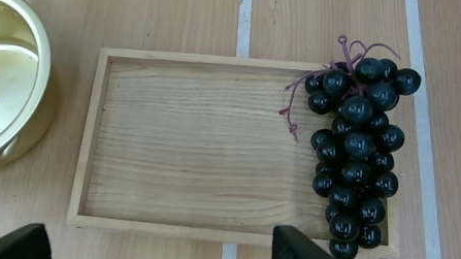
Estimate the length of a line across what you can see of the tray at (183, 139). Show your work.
Physical size ≈ 15.9 cm
Edges: (197, 238), (211, 55)
Size in pixels = sqrt((211 - 197)^2 + (238 - 55)^2) = 184 px
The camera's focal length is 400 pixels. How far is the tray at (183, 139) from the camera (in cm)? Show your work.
Distance = focal length * physical size / size in pixels = 400 * 15.9 / 184 = 34.6 cm
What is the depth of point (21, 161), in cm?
36.4
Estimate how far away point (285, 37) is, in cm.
38.9
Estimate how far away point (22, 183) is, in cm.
35.8
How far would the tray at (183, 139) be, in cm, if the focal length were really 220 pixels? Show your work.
Distance = focal length * physical size / size in pixels = 220 * 15.9 / 184 = 19.0 cm
